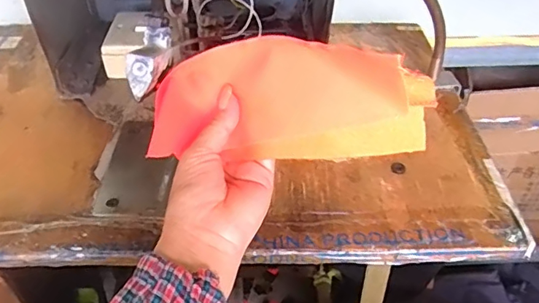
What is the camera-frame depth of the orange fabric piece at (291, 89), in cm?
35.2
